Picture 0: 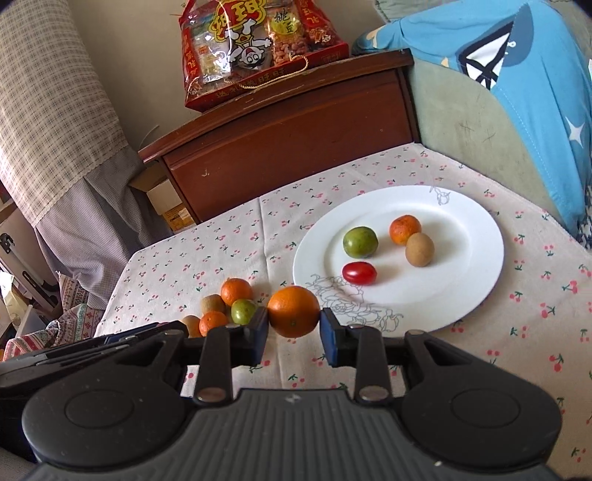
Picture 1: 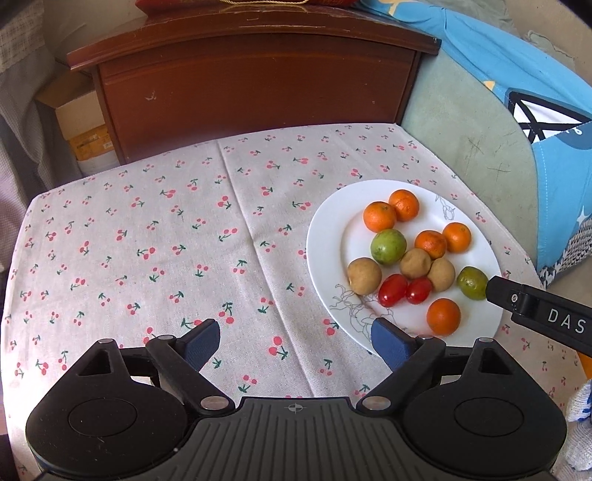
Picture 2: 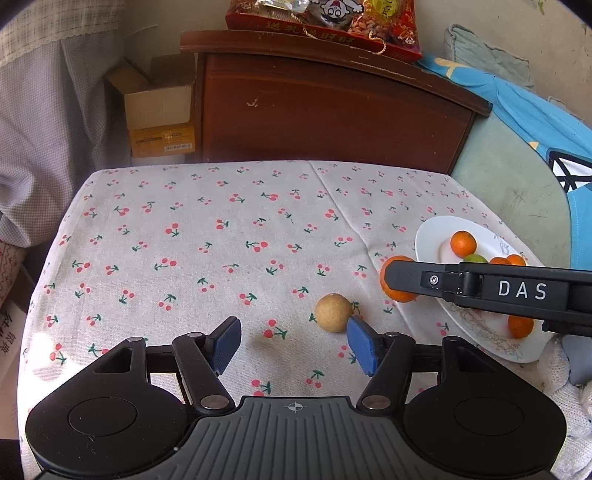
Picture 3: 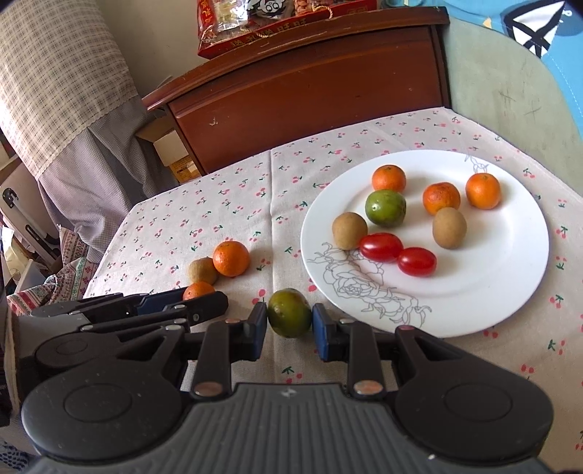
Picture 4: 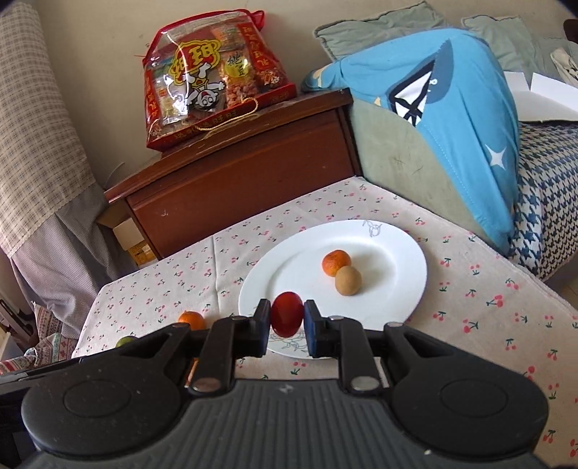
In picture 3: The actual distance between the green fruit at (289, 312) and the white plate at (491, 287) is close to 13 centimetres.
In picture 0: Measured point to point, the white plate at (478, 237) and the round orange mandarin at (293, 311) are 19 centimetres apart.
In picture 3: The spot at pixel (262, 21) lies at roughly 42 centimetres from the camera.
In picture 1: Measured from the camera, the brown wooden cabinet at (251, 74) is 28 centimetres away.
